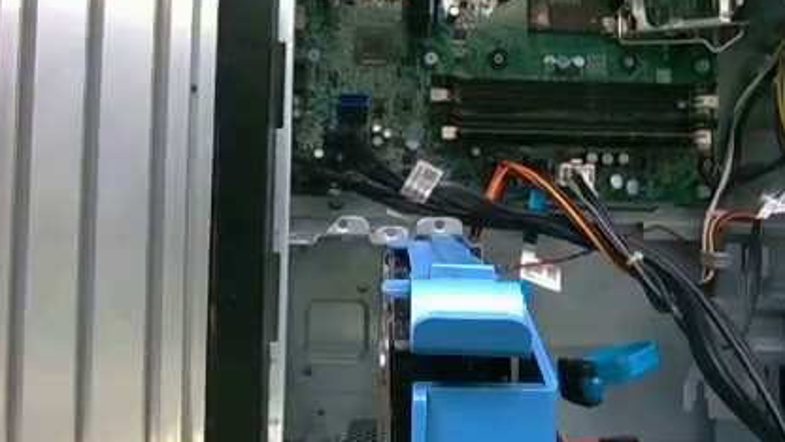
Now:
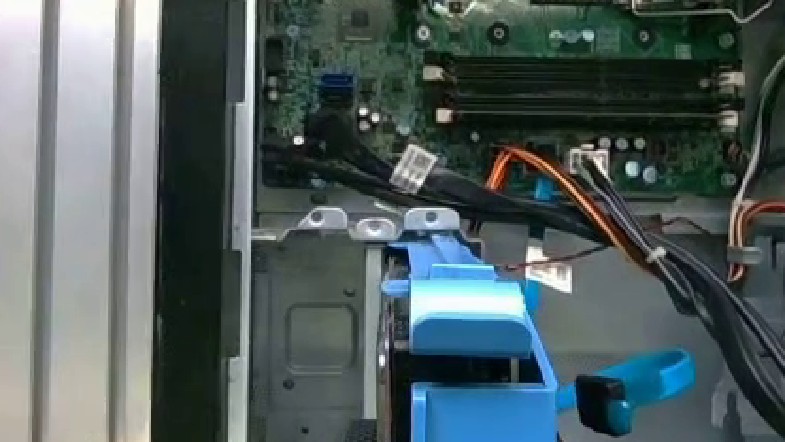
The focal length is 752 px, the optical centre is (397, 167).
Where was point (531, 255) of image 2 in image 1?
[525, 258]
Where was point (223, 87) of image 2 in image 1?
[266, 115]
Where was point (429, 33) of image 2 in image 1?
[436, 57]
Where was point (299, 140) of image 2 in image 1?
[319, 153]
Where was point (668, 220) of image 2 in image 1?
[648, 227]
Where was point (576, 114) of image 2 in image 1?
[566, 132]
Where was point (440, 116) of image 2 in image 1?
[446, 133]
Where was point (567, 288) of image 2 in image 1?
[556, 287]
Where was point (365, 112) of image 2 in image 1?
[378, 128]
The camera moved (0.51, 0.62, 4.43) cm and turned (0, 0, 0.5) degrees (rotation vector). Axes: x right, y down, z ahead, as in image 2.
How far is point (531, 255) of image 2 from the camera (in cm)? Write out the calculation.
Match in image 1: (525, 258)
Lens distortion: small
With the camera's turn undone = (525, 258) rotated by (0, 0, -0.5) degrees = (526, 257)
Shift in x = 526 - 531 = -5 px, too small to triangulate
Estimated depth ~ 32.8 cm
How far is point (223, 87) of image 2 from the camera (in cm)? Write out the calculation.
Match in image 1: (266, 115)
Lens distortion: small
With the camera's turn undone = (266, 115) rotated by (0, 0, -0.5) degrees = (266, 116)
Shift in x = 266 - 223 = 43 px
Pixels from centre = 266 - 397 = -131 px
Depth = (focal length * move right - pixels from centre * move ahead) / shift = (752 * 0.51 - (-131) * 4.43) / 43 = (383.52 - (-580.33)) / 43 = 963.85 / 43 = 22.4 cm
